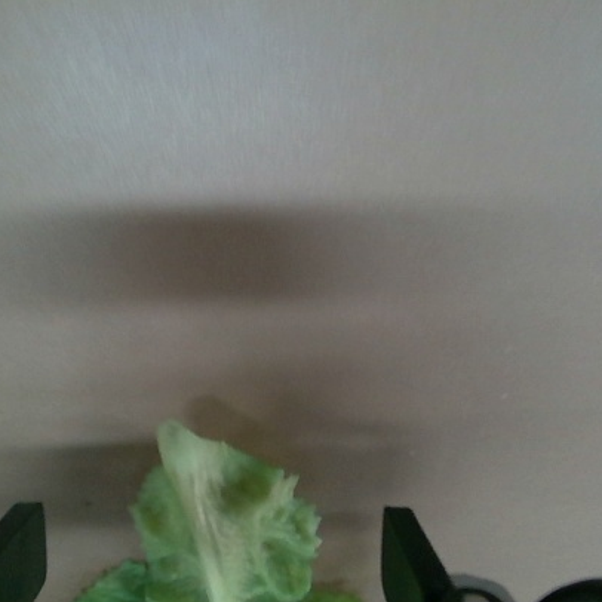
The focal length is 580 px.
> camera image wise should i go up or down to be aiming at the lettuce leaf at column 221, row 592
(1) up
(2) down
2
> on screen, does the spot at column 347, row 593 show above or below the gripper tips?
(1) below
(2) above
1
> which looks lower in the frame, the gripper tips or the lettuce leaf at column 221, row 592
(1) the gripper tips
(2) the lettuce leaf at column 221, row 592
2
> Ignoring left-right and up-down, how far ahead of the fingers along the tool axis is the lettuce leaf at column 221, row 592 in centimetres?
1.3 cm
